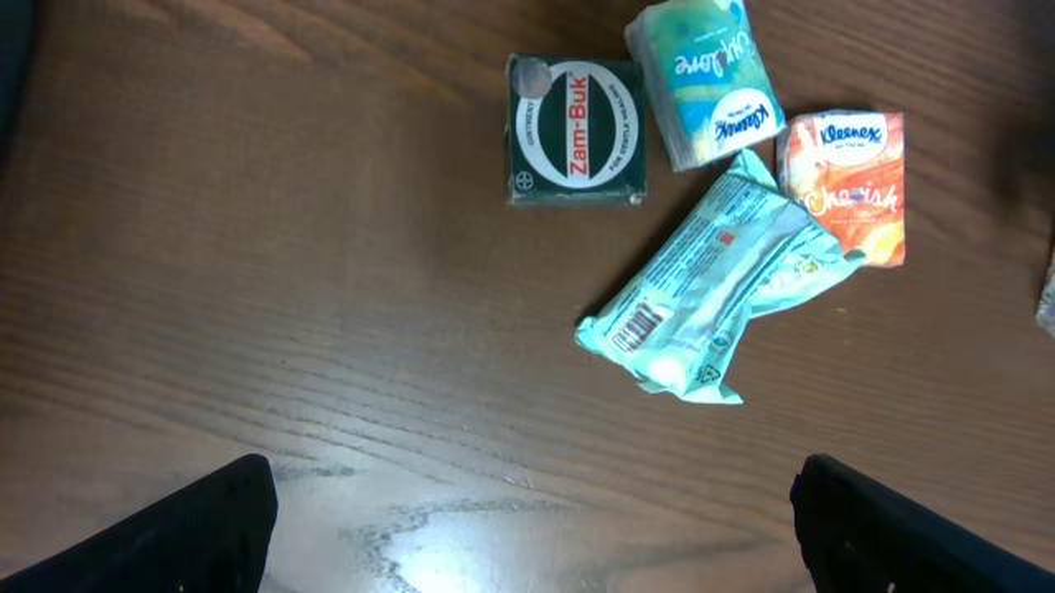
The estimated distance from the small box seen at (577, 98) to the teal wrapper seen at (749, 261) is 11 cm.
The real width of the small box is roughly 6 cm.
